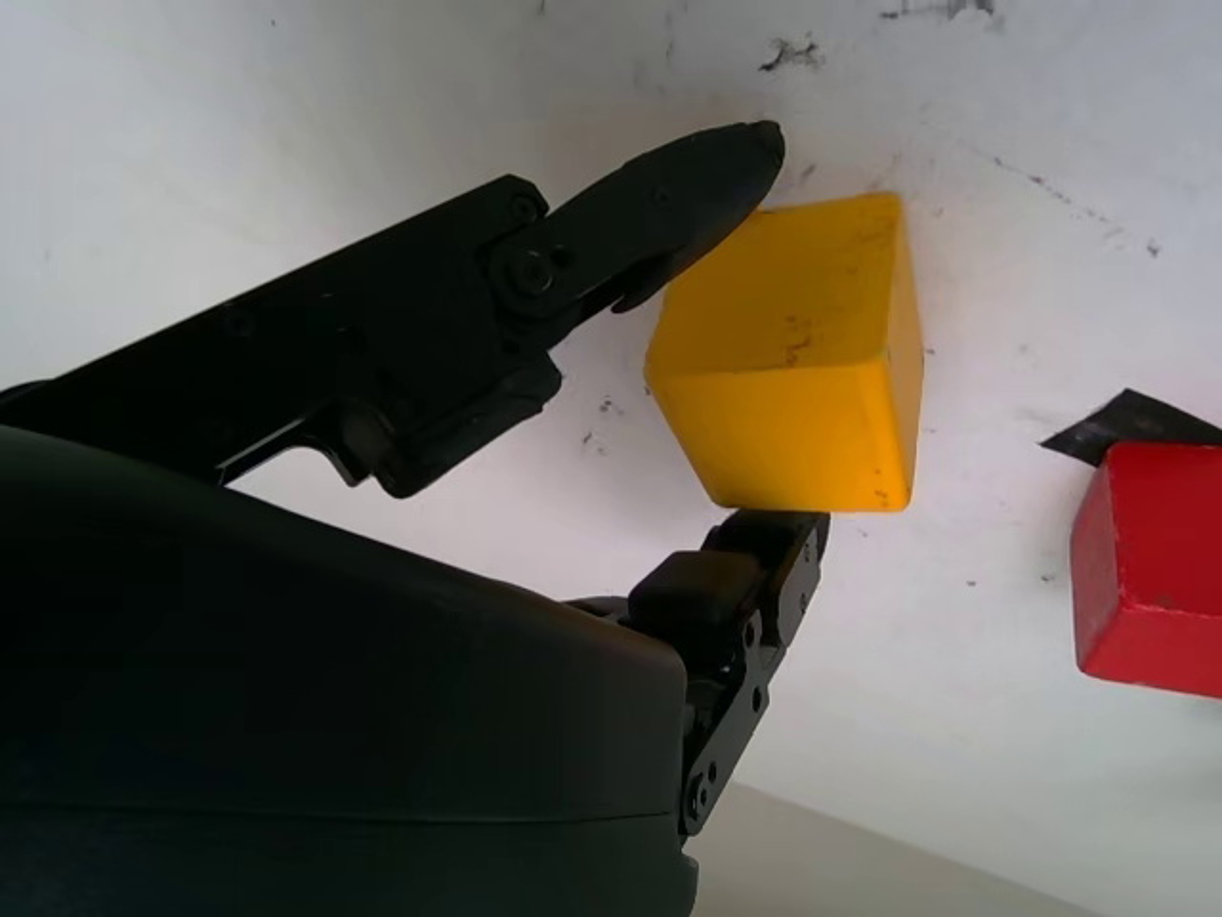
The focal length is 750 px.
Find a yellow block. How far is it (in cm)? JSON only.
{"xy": [795, 354], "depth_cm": 13.4}
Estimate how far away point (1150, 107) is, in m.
0.123
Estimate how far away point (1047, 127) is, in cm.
12.9
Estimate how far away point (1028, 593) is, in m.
0.268
